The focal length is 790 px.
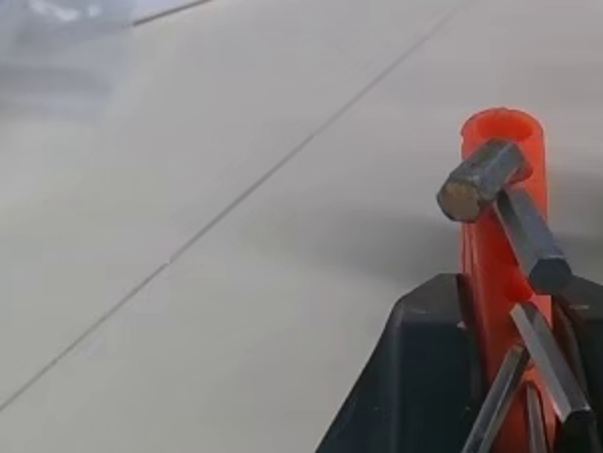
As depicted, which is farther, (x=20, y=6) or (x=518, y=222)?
(x=20, y=6)

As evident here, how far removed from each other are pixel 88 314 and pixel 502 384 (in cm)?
26.7

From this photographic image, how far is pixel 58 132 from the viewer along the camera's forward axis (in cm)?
46.5

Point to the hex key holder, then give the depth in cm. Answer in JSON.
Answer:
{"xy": [498, 222], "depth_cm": 8.5}

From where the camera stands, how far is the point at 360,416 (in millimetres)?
69

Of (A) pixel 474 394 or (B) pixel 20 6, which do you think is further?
(B) pixel 20 6

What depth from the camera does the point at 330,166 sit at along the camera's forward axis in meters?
0.387

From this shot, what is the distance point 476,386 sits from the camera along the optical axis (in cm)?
7.0

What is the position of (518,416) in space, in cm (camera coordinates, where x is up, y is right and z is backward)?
(-1.9, 2.1, -7.5)

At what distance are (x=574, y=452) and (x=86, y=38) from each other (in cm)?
57.0

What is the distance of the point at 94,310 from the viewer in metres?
0.320

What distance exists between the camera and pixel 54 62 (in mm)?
553

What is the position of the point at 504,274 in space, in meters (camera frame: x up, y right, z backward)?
(-0.005, 0.022, -0.082)

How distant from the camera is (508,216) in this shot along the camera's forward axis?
0.079 meters

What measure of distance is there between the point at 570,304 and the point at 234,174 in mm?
322

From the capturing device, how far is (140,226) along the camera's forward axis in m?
0.366

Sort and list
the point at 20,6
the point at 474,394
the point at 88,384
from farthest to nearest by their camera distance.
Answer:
the point at 20,6
the point at 88,384
the point at 474,394
